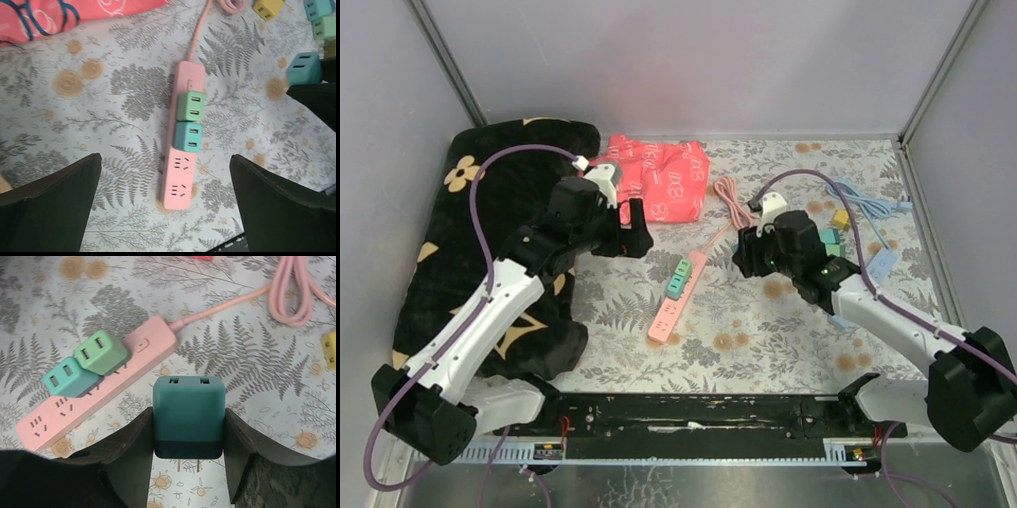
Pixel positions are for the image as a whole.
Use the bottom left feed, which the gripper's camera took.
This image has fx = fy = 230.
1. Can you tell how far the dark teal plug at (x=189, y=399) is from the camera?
~12.2 centimetres.
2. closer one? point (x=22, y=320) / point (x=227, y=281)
Point (x=227, y=281).
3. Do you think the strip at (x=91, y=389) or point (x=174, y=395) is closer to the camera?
Point (x=174, y=395).
